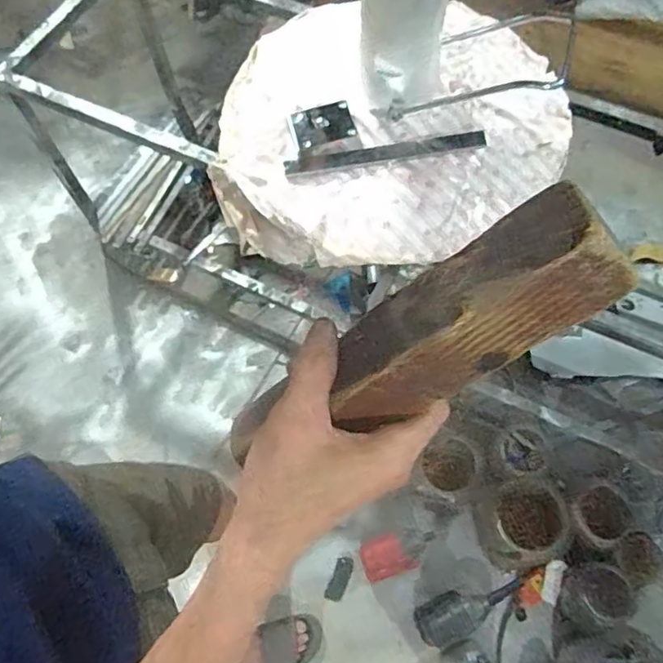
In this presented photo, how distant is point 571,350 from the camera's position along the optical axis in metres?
1.538

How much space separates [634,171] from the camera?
176.7cm

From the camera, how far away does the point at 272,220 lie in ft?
3.499

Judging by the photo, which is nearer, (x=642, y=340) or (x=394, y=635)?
(x=642, y=340)

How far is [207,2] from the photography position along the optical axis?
7.235 feet

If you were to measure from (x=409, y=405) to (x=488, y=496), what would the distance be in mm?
1051

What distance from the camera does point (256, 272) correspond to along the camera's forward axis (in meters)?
1.712

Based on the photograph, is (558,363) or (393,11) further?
(558,363)

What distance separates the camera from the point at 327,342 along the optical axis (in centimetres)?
31.9

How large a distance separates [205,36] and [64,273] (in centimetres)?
101.5

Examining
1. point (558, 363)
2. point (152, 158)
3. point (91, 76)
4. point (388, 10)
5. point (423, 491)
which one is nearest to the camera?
point (388, 10)

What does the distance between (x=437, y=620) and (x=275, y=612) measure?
0.398m

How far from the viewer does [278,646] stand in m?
1.304

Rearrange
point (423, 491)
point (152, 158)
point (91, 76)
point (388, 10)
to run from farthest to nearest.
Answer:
1. point (91, 76)
2. point (152, 158)
3. point (423, 491)
4. point (388, 10)

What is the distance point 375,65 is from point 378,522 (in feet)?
3.217

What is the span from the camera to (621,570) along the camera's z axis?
1.263 m

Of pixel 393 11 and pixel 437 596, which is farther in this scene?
pixel 437 596

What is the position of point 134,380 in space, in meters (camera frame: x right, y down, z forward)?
(-0.526, 0.130, 1.593)

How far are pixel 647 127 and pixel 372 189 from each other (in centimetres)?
55.3

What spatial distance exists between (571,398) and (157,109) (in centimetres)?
157.9

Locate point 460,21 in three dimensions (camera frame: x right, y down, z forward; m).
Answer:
(0.264, -0.635, 1.210)

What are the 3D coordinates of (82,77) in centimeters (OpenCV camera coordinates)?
(-85.1, -86.8, 202.5)

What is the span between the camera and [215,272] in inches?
62.19
